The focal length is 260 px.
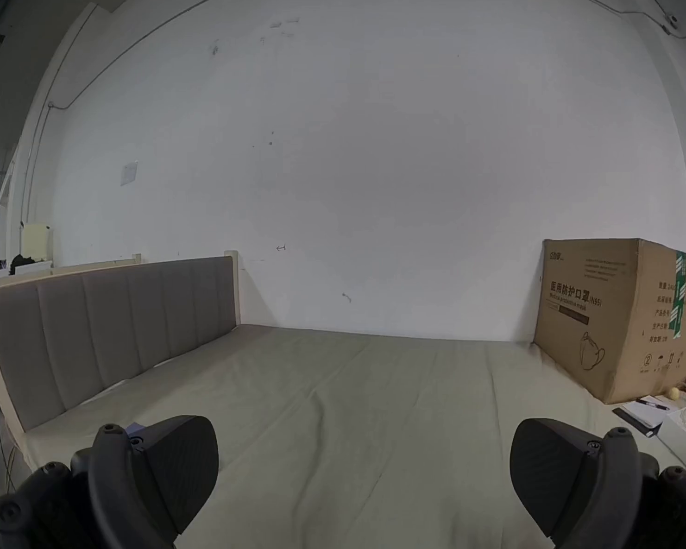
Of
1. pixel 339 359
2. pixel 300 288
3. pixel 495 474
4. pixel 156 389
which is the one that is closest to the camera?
pixel 495 474

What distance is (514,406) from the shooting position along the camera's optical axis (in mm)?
534

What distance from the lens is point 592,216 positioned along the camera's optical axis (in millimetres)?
885

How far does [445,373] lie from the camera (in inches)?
30.20

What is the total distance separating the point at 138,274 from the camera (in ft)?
2.315

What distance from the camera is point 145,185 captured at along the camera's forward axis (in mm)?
1454

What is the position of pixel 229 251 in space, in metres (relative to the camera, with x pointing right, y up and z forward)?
(-0.597, 0.127, 1.309)

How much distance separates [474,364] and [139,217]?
2142mm

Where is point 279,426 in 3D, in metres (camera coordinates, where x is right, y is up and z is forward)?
(-0.147, -0.335, 0.511)

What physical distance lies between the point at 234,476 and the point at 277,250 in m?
1.037

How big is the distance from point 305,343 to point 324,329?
0.712 feet

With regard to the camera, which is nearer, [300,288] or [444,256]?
[444,256]

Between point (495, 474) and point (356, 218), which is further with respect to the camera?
point (356, 218)

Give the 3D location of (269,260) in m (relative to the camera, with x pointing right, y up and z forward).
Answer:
(-0.367, 0.071, 1.283)

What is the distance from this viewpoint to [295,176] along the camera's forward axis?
3.989 ft

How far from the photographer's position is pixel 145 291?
0.735m

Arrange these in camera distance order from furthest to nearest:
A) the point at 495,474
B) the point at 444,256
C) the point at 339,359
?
the point at 444,256
the point at 339,359
the point at 495,474

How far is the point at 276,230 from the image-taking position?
1.260 metres

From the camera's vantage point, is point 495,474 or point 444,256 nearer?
point 495,474

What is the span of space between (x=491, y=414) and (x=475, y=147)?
1.081 m

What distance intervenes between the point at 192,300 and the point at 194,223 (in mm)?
621

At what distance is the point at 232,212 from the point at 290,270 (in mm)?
458

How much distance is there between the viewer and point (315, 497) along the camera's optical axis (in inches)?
12.60
